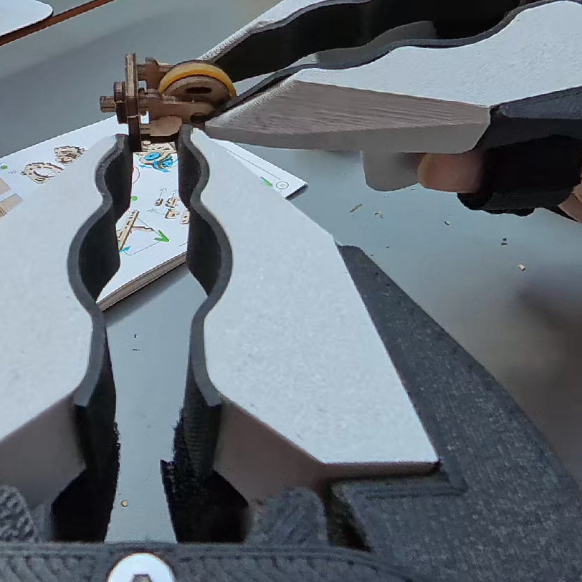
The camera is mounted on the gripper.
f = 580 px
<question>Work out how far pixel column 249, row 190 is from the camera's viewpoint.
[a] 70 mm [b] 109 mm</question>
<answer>[b] 109 mm</answer>
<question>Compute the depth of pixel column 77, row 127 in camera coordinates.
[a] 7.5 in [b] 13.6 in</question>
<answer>[b] 13.6 in</answer>
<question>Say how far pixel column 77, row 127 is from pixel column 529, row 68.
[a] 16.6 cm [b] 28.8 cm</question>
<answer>[b] 28.8 cm</answer>
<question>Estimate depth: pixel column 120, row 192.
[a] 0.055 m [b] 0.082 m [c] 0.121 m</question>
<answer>[c] 0.121 m</answer>
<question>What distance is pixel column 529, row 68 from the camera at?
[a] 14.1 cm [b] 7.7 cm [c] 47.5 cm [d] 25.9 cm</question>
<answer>[a] 14.1 cm</answer>
